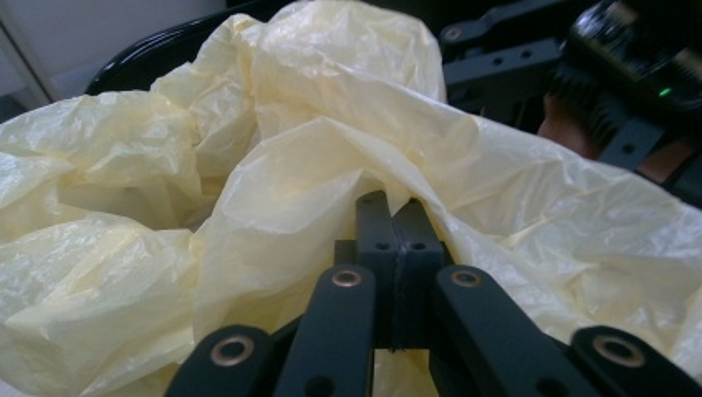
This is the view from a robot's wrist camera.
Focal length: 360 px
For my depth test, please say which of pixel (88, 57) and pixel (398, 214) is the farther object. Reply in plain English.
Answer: I'd go with pixel (88, 57).
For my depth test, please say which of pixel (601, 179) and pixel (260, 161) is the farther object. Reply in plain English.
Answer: I'd go with pixel (260, 161).
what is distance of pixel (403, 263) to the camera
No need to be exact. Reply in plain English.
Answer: It's about 81 mm away.
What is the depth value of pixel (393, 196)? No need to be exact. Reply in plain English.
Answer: The camera is 107 mm from pixel (393, 196).
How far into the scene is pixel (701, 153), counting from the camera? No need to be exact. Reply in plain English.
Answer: Depth: 100 mm.
